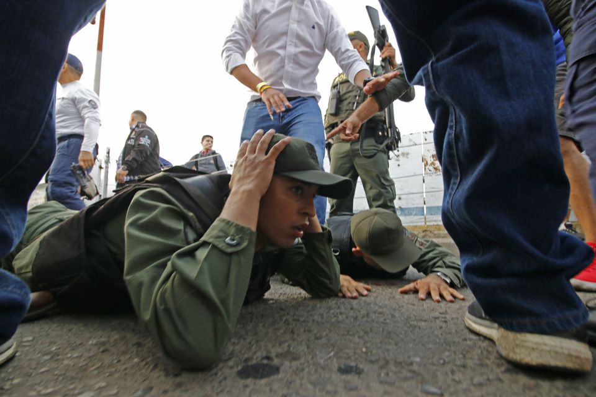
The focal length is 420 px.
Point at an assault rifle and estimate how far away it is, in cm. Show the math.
Position in the image: (387, 69)
Edges: (375, 8), (390, 149)
Span in the image = √((390 − 375)² + (149 − 8)²) = 142 px
Real span ≈ 121.0 cm
Distance from the camera = focal length × real span ÷ span in the image = 420 × 121.0 ÷ 142 = 357.9 cm
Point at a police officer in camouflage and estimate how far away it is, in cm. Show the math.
Position in the image: (371, 135)
Edges: (351, 211), (364, 35)
Span in the image = √((364 − 351)² + (211 − 35)²) = 176 px
Real span ≈ 138.1 cm
Distance from the camera = focal length × real span ÷ span in the image = 420 × 138.1 ÷ 176 = 329.6 cm
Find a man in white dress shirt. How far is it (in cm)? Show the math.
Position in the image: (73, 134)
Edges: (67, 206), (78, 59)
Span in the image = √((78 − 67)² + (206 − 59)²) = 147 px
Real span ≈ 125.6 cm
Distance from the camera = focal length × real span ÷ span in the image = 420 × 125.6 ÷ 147 = 358.9 cm
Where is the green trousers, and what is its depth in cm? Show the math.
Position in the image: (366, 173)
Edges: (349, 142), (375, 207)
Span in the image = √((375 − 349)² + (207 − 142)²) = 70 px
Real span ≈ 53.8 cm
Distance from the camera = focal length × real span ÷ span in the image = 420 × 53.8 ÷ 70 = 322.8 cm
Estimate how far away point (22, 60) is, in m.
1.181
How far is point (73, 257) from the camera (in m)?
1.632
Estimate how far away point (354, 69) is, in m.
2.481
